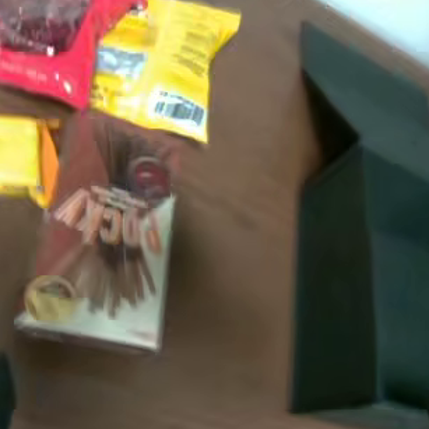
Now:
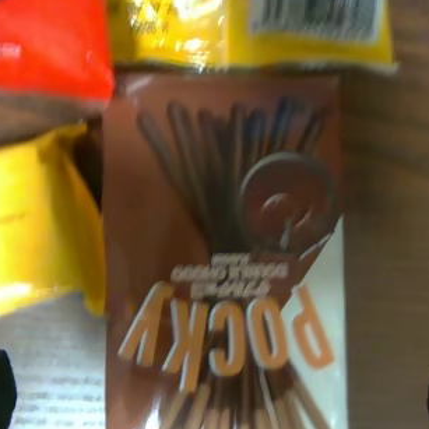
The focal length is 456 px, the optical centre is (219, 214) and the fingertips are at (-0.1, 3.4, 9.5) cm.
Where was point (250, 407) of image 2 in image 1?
[116, 261]
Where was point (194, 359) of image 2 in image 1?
[93, 228]
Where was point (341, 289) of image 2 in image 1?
[169, 222]
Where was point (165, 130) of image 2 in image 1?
[102, 131]
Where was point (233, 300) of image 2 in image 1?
[117, 208]
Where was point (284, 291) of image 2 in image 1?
[143, 213]
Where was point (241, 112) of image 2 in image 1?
[137, 137]
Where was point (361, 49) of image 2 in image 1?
[194, 132]
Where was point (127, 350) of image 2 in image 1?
[59, 213]
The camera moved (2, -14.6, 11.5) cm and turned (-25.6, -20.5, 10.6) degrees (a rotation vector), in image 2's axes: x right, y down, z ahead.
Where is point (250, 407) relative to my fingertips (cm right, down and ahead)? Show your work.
In image 1: (116, 261)
Lens distortion: small
With the camera's turn undone = (116, 261) rotated by (25.6, 20.5, -10.6) degrees = (273, 54)
Disparity in y = 54 - 407 = -353 px
Pixels from centre = 54 - 214 = -160 px
Depth = (focal length · move down - pixels from centre · move ahead) / disparity = (456 · (-14.6) - (-160) · 11.5) / (-353) = (-6657.6 - (-1840)) / (-353) = -4817.6 / (-353) = 13.6 cm
Right of the camera = (x - centre x) · depth / focal length = (250 - 219) · 13.6 / 456 = 0.9 cm
Down from the camera = (y - centre y) · depth / focal length = (407 - 214) · 13.6 / 456 = 5.8 cm
Offset = (right, down, depth) - fingertips = (0.9, 5.8, 13.6) - (-0.1, 3.4, 9.5) = (1.0, 2.4, 4.1) cm
Between the fingers? no
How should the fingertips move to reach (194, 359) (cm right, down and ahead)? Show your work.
In image 1: (93, 228)
Lens distortion: small
With the camera's turn undone = (93, 228) rotated by (25.6, 20.5, -10.6) degrees = (243, 24)
Disparity in y = 24 - 359 = -335 px
Pixels from centre = 24 - 214 = -190 px
Depth = (focal length · move down - pixels from centre · move ahead) / disparity = (456 · (-14.6) - (-190) · 11.5) / (-335) = (-6657.6 - (-2185)) / (-335) = -4472.6 / (-335) = 13.4 cm
Right of the camera = (x - centre x) · depth / focal length = (194 - 219) · 13.4 / 456 = -0.7 cm
Down from the camera = (y - centre y) · depth / focal length = (359 - 214) · 13.4 / 456 = 4.3 cm
Offset = (right, down, depth) - fingertips = (-0.7, 4.3, 13.4) - (-0.1, 3.4, 9.5) = (-0.6, 0.9, 3.9) cm
Between the fingers? no
